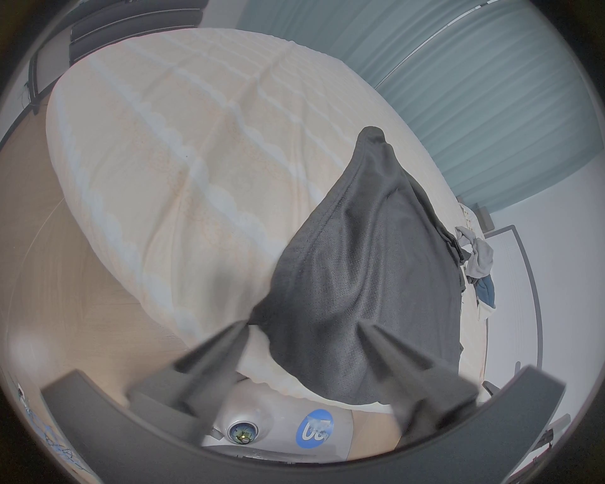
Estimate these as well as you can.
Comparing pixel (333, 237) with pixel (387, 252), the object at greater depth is pixel (387, 252).
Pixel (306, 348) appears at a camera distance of 10.0 cm.
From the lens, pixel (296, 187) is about 14.1 cm away.
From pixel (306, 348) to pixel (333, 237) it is 8.8 cm.
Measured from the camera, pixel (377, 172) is 19.9 cm away.
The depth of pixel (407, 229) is 22.1 cm.
